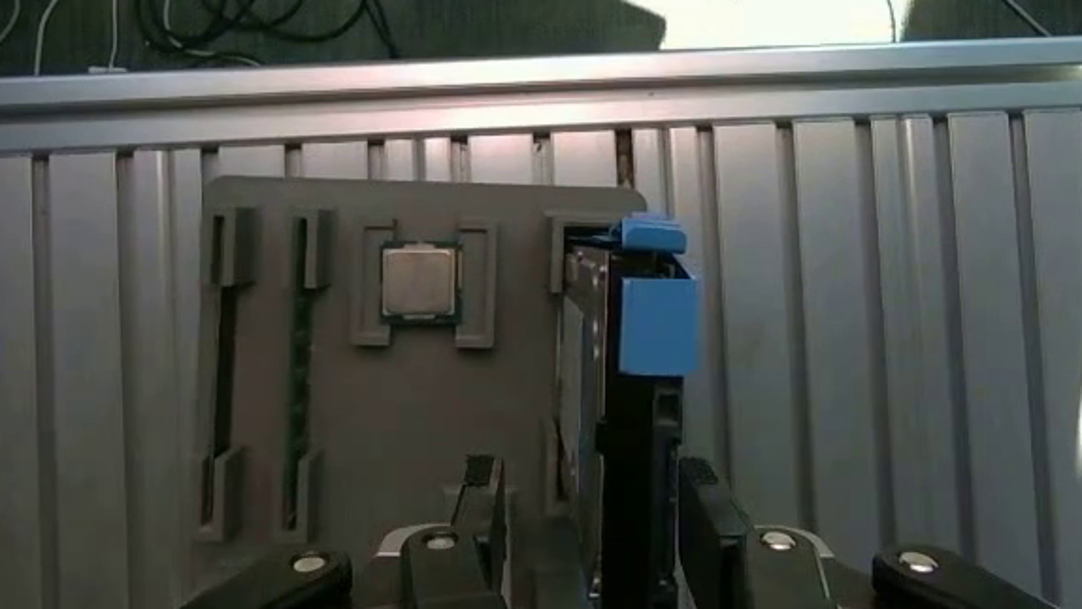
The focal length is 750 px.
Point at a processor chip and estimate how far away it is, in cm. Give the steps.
Pixel: (421, 283)
Endpoints: (419, 244), (419, 321)
Apparent span = 321 − 244 = 77 px
Actual span ≈ 3.5 cm
Distance from the camera = focal length × actual span ÷ apparent span = 750 × 3.5 ÷ 77 = 34.1 cm
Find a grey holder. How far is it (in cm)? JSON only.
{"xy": [419, 396], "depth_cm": 34.5}
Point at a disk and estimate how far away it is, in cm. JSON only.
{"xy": [628, 396], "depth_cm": 20.3}
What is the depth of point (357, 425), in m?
0.344
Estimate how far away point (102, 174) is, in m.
0.354
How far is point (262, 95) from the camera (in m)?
0.358
